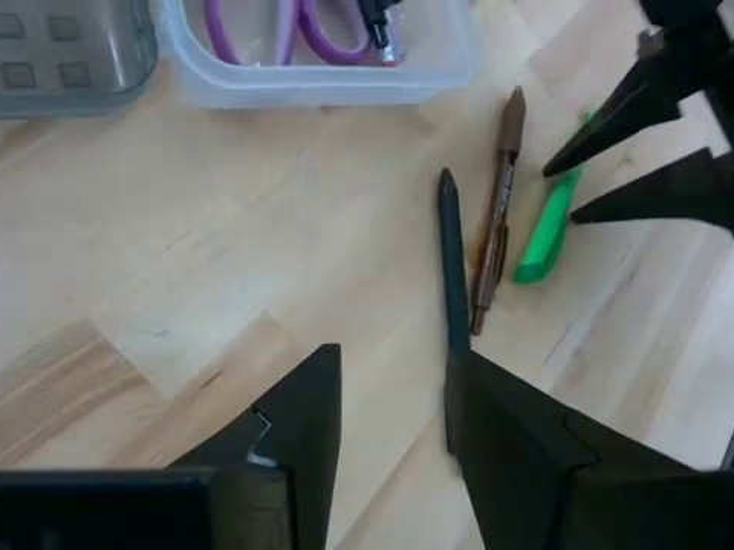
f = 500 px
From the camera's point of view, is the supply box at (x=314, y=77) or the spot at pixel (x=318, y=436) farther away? supply box at (x=314, y=77)
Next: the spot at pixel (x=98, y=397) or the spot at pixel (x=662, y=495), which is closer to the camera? spot at pixel (x=662, y=495)
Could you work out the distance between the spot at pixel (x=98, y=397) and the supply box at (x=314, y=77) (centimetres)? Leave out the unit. 13.2
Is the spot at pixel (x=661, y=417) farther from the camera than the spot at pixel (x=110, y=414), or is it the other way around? spot at pixel (x=661, y=417)
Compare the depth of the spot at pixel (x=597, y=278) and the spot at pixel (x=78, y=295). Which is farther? spot at pixel (x=597, y=278)
